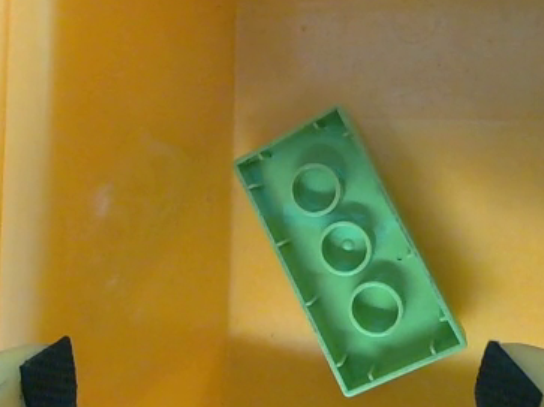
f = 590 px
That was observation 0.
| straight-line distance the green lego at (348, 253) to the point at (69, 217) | 6.3cm. |
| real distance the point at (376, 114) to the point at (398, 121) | 0.6cm. |
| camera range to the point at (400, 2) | 14.8cm. |
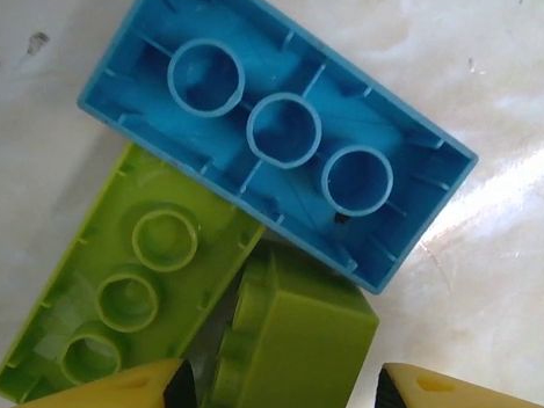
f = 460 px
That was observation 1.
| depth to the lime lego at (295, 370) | 8.1cm. |
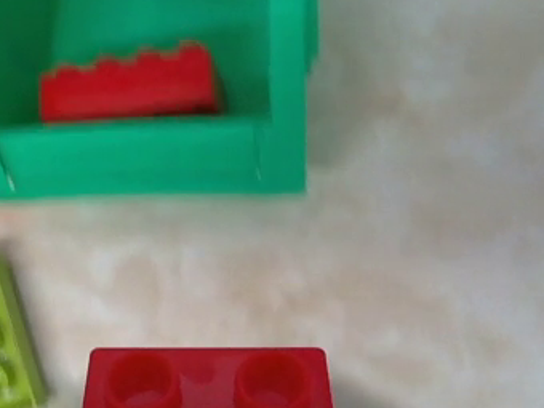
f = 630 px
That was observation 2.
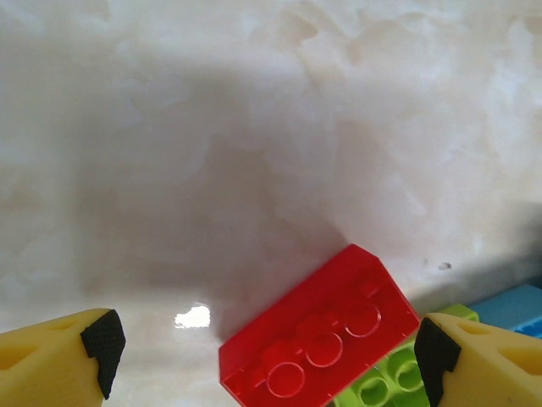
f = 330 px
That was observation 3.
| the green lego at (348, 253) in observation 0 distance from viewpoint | 13.6cm. |
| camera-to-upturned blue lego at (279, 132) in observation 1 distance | 9.1cm. |
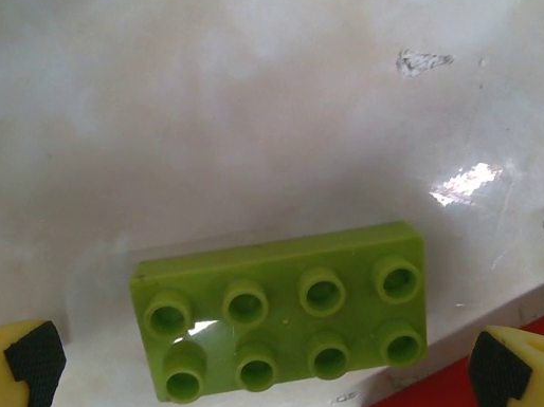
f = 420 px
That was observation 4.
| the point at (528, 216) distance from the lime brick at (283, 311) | 6.3cm. |
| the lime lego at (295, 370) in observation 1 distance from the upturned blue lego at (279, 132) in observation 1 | 4.5cm. |
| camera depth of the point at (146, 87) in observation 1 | 8.8cm. |
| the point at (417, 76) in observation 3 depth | 12.6cm. |
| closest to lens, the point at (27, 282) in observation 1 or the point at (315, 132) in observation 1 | The point at (315, 132) in observation 1. |
